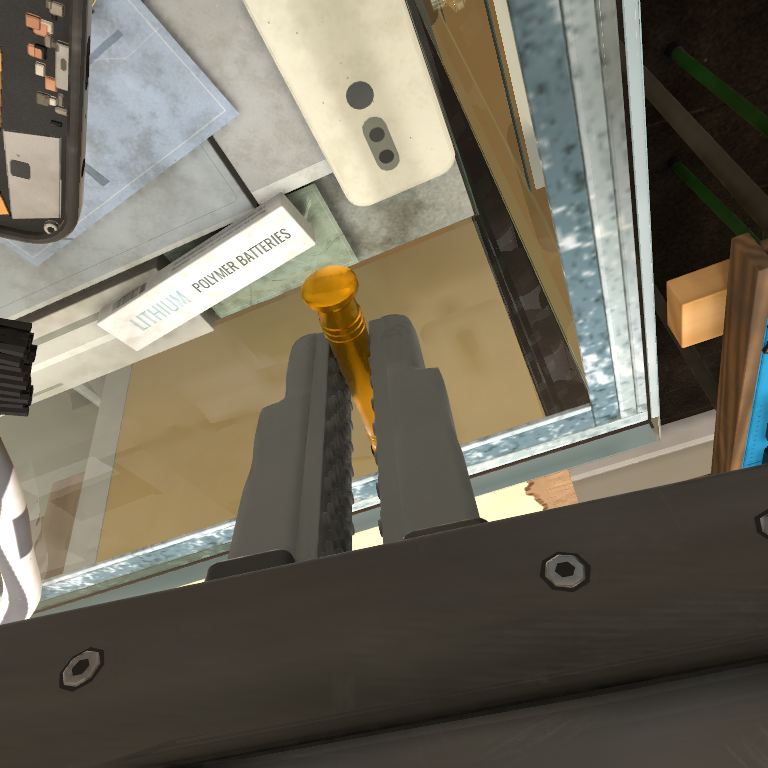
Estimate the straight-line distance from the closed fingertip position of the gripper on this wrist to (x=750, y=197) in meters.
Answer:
0.67

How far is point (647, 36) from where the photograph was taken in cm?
103.8

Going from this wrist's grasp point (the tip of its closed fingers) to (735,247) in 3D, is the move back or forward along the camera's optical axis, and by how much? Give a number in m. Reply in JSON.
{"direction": "forward", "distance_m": 0.345}

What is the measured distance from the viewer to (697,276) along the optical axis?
22.43 inches

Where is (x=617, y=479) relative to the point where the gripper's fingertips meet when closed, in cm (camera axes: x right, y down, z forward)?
(79.0, 32.7, 185.4)

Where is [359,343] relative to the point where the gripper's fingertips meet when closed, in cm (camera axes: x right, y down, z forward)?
(0.1, -0.3, -1.6)

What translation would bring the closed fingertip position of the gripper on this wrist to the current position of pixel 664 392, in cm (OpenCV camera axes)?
(89.3, 3.3, 173.6)

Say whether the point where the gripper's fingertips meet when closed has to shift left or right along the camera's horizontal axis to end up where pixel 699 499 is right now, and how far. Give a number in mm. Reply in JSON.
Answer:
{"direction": "right", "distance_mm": 39}

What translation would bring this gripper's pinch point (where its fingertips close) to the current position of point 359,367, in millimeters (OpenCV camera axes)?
(0, 3, -10)

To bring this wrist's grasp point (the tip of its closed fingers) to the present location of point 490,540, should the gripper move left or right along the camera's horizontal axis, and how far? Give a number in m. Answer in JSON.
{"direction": "right", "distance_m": 0.018}

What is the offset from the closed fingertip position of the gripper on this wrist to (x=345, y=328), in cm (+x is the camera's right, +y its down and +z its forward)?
(-0.2, -0.6, -2.1)

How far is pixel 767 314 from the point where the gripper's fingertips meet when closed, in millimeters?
496

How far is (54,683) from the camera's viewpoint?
0.06 meters

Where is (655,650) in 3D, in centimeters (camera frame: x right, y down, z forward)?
(2.3, 2.2, 5.0)

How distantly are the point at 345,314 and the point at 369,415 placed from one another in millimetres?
38

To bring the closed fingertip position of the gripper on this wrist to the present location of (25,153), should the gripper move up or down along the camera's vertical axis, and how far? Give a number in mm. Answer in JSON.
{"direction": "up", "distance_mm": 33}

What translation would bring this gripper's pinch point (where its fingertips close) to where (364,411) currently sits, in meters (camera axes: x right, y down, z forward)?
(0.001, 0.014, 0.005)

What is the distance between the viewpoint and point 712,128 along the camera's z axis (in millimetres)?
1192
